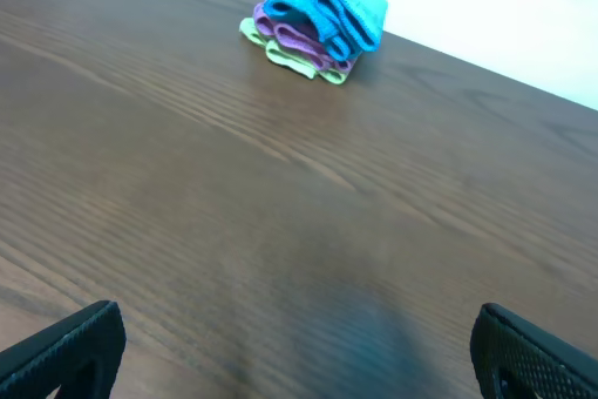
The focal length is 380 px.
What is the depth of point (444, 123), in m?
0.43
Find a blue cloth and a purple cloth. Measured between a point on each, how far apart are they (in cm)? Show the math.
Blue cloth: at (334, 1), depth: about 34.9 cm
Purple cloth: at (298, 36), depth: about 40.1 cm
Gap in the image plane: about 3.5 cm
Depth gap = 40.1 - 34.9 = 5.2 cm
Straight-line distance = sqrt(gap in the image plane^2 + depth gap^2) = sqrt(3.5^2 + 5.2^2) = 6.3 cm
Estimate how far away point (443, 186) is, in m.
0.35
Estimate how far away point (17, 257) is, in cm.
22.6
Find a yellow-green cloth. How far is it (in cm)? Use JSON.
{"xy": [285, 58], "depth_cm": 42.5}
